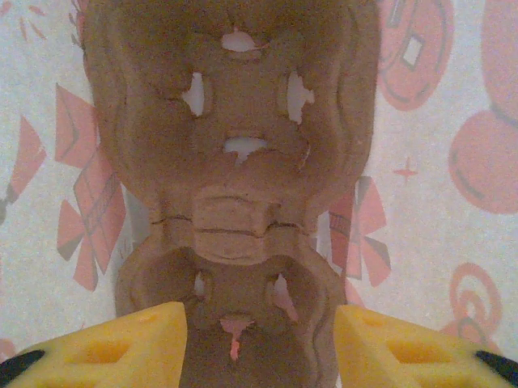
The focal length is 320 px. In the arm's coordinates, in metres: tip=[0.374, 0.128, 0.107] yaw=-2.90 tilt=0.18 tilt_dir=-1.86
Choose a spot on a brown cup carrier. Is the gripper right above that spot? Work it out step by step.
Brown cup carrier: at (232, 224)
Where the gripper would land: (251, 250)
Gap right in the picture ≈ -0.007 m
Gap up in the picture ≈ 0.012 m
Picture right, in the arm's axes = (cos(yaw), sin(yaw)) = (cos(-2.90), sin(-2.90)) = (-0.971, -0.239)
Picture up, in the arm's axes = (-sin(yaw), cos(yaw)) = (0.239, -0.971)
Move = gap right × picture right + gap up × picture up = -0.007 × (-0.971, -0.239) + 0.012 × (0.239, -0.971) = (0.010, -0.010) m
Target = tip + move = (0.374, 0.128) + (0.010, -0.010) = (0.384, 0.118) m
Distance to move = √(0.010² + (-0.010)²) = 0.014 m
Lined up (within 0.02 m)? 0.014 < 0.02, so yes
